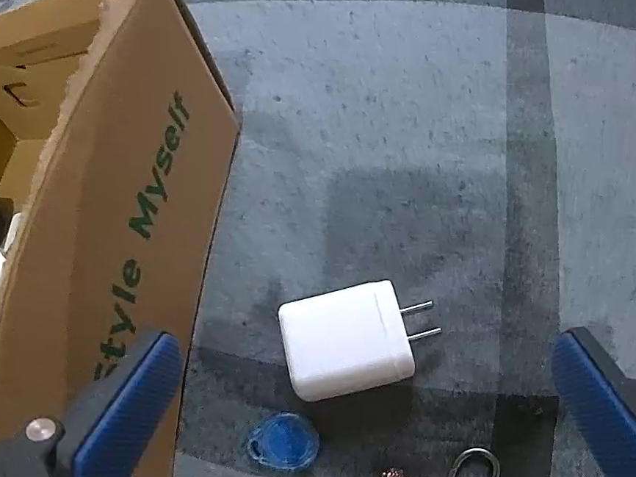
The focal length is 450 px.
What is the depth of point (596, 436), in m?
0.082
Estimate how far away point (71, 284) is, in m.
0.121
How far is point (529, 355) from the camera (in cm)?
18.3
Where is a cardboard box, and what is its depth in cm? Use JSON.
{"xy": [85, 104], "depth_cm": 12.6}
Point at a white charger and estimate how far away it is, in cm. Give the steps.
Position in the image: (347, 340)
Opposite edges: (349, 287), (374, 387)
Apparent size = sqrt((374 - 349)**2 + (387 - 287)**2) = 103 px
Real size ~ 4.3 cm
Distance = focal length * real size / apparent size = 450 * 4.3 / 103 = 18.8 cm
